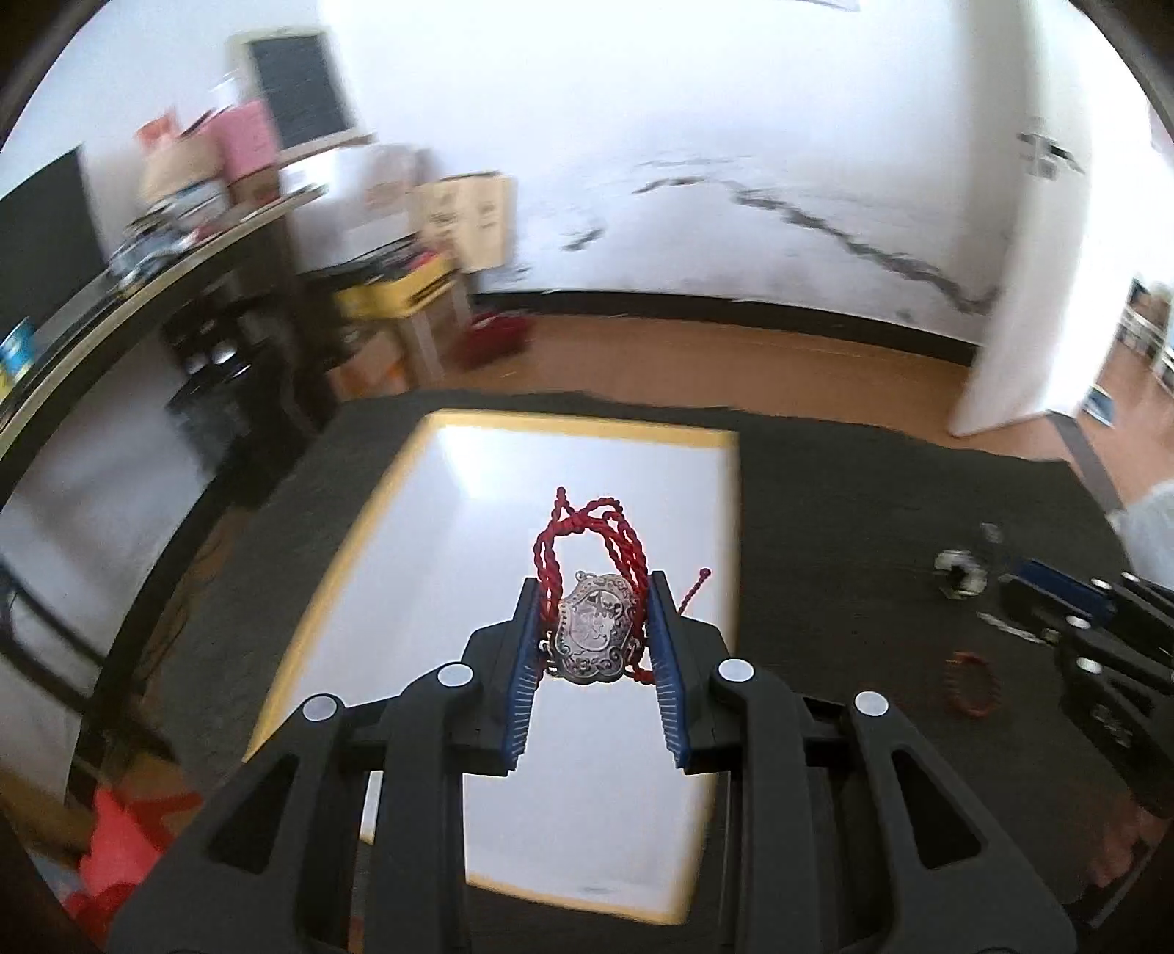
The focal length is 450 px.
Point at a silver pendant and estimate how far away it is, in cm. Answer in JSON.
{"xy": [593, 641], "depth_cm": 11.0}
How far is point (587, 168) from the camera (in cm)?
124.6
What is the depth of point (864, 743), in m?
0.05
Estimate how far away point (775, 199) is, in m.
1.18
